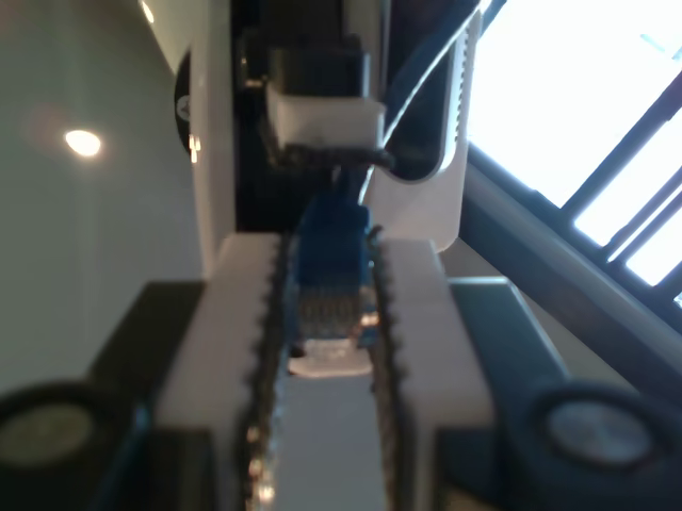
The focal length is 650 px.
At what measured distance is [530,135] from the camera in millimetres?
2234

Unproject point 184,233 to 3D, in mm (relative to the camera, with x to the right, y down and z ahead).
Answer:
(-513, -87, 2172)

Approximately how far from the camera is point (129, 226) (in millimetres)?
2064

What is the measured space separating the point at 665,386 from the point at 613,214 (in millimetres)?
602

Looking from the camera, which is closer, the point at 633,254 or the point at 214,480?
the point at 214,480

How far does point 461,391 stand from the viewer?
0.077 meters

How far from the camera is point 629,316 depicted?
7.084ft

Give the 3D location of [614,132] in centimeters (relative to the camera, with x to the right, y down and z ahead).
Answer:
(90.4, -41.6, 214.3)

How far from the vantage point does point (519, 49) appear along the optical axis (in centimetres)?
216.5

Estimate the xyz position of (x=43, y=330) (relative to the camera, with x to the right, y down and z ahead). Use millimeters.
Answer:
(-843, 203, 1869)

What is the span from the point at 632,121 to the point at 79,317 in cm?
183.1

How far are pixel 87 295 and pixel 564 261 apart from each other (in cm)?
152.9

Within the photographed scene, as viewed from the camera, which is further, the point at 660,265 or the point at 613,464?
the point at 660,265

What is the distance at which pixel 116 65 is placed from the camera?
7.014ft

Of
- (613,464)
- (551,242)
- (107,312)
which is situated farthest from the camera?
(551,242)

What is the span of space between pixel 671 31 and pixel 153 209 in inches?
67.50

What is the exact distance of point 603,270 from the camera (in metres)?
2.247

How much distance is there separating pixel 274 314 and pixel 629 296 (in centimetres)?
232.1

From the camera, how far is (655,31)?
2019mm

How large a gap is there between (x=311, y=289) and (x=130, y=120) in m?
2.179

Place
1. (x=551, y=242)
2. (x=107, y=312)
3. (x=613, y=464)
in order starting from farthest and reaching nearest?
(x=551, y=242) > (x=107, y=312) > (x=613, y=464)

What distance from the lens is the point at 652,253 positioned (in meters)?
2.200

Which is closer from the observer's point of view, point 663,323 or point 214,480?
point 214,480
